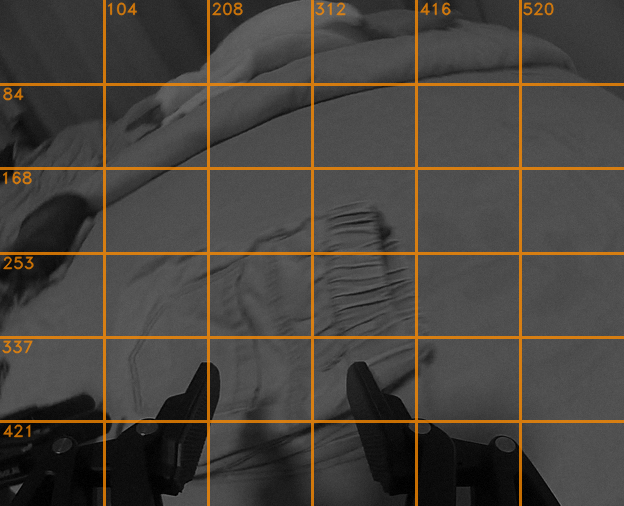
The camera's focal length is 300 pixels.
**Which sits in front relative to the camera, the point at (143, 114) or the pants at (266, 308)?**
Going with the pants at (266, 308).

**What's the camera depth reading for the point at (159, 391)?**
The depth is 16.3 cm.

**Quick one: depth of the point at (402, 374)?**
13.0 cm, roughly.

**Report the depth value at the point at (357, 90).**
Depth: 46.0 cm.

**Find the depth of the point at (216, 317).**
It's roughly 18.6 cm from the lens.

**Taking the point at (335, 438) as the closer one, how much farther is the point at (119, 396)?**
Estimated 4.6 cm.

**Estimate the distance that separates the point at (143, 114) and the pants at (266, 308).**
The distance is about 70.8 cm.

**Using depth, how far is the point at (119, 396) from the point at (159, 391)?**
Around 4.2 cm.

